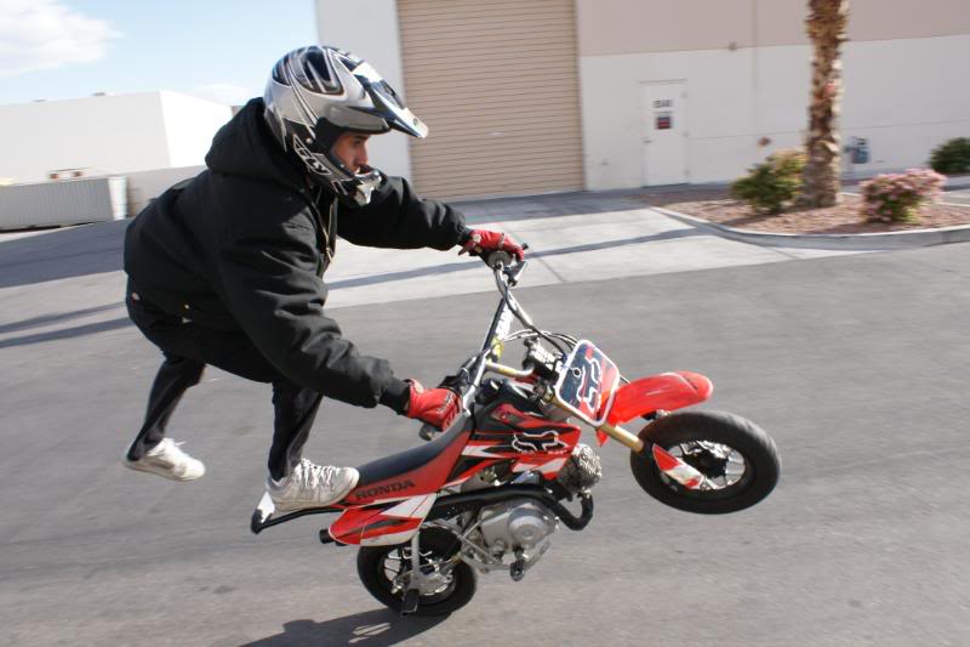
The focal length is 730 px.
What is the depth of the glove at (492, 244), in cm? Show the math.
Opposite edges: (461, 248), (524, 254)
Real size across the line of sight ≈ 18.2 cm
Size in pixels = √((524 − 461)² + (254 − 248)²) = 63 px
Distance from the camera = focal length × real size / size in pixels = 730 × 18.2 / 63 = 210.9 cm
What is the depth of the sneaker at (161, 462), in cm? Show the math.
Opposite edges: (126, 459), (200, 477)
Real size across the line of sight ≈ 25.3 cm
Size in pixels = √((200 − 126)² + (477 − 459)²) = 76 px
Distance from the camera = focal length × real size / size in pixels = 730 × 25.3 / 76 = 243.0 cm
